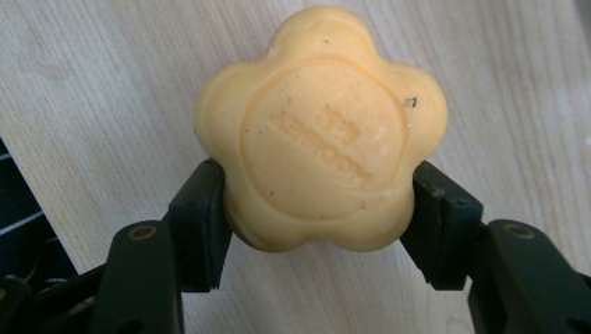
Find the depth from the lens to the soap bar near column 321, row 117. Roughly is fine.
7 cm
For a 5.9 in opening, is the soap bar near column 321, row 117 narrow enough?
Yes
